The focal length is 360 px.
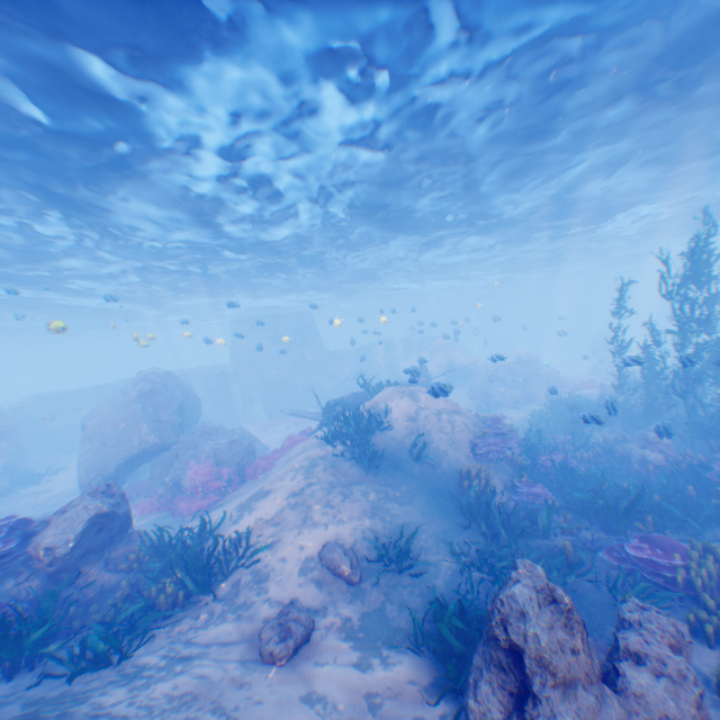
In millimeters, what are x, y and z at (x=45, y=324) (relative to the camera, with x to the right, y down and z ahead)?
(-34473, -3885, 39469)

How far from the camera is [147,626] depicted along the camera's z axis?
7102mm

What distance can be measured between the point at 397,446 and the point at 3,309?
36.8m

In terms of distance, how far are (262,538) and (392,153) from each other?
1352 centimetres

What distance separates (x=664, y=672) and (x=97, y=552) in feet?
36.7

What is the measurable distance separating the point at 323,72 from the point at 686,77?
11.3 m

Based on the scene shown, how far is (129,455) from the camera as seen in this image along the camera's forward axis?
16.1 meters

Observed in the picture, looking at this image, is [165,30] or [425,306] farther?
[425,306]

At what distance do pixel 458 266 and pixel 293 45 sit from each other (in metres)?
29.1

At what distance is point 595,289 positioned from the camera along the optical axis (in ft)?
249

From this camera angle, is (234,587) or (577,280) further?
(577,280)

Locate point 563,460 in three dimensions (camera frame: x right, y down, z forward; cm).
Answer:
(690, 342, 1223)

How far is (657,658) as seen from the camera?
4.50m

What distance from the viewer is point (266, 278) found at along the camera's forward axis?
1206 inches

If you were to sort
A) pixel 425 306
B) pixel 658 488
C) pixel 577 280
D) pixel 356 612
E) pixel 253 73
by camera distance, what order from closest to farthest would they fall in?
1. pixel 356 612
2. pixel 253 73
3. pixel 658 488
4. pixel 577 280
5. pixel 425 306

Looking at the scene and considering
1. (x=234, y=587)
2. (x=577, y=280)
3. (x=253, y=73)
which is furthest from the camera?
(x=577, y=280)

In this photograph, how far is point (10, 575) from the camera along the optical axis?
7.57 meters

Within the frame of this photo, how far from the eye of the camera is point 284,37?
8125 millimetres

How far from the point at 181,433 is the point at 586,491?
1747cm

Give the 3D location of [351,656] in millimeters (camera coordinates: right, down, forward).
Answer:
(-148, 5214, 6332)

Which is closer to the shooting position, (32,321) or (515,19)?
(515,19)

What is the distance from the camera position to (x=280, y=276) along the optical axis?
30.5m

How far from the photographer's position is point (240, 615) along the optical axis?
7387 mm
